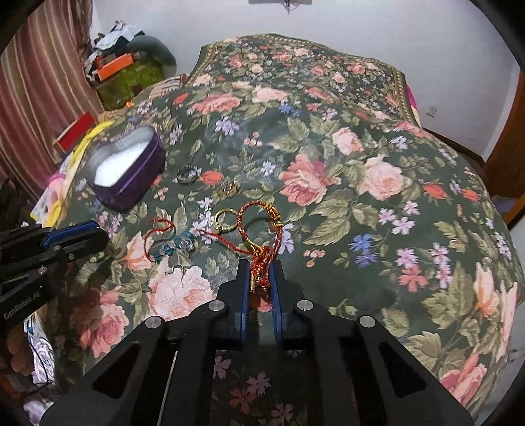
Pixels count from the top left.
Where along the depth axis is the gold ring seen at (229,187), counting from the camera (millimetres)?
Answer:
Approx. 183 mm.
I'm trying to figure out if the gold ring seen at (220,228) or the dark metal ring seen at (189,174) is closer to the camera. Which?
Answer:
The gold ring.
